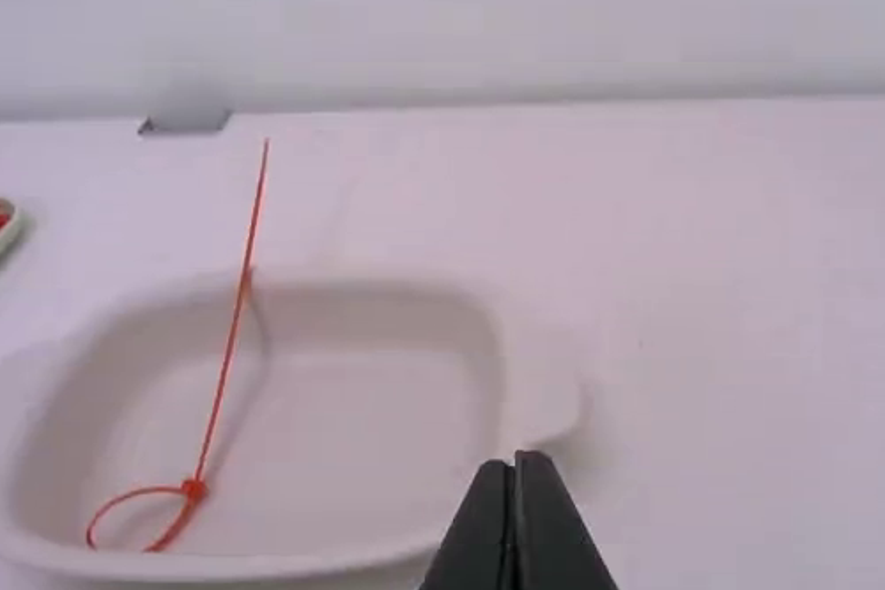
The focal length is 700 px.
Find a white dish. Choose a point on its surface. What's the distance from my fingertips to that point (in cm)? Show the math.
Where the fingertips would meet: at (517, 495), depth ≈ 9.5 cm
White dish: at (374, 390), depth ≈ 31.8 cm
Forward = object depth - fingertip depth = 31.8 - 9.5 = 22.3 cm
Right of the fingertips ≈ -6.4 cm
Down from the fingertips ≈ 3.4 cm
Straight-line distance = √(forward² + right² + down²) = √(22.3² + (-6.4)² + 3.4²) = 23.4 cm
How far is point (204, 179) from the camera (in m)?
0.47
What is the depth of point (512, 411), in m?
0.27
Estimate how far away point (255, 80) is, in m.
0.56
